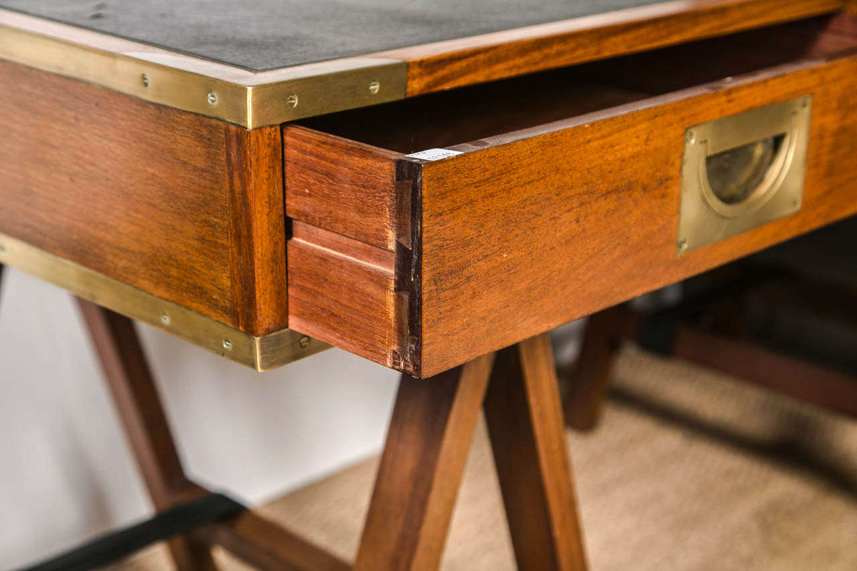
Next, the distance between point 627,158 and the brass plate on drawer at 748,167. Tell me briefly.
~15.2cm
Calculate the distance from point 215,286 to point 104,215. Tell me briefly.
Around 9.3cm.
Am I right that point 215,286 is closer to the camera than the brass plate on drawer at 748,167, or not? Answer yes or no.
yes
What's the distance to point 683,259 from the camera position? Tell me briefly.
About 100.3cm.
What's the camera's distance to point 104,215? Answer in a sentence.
It's about 94.7cm away.
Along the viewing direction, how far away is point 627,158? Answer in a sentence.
I'd estimate 92.9cm.
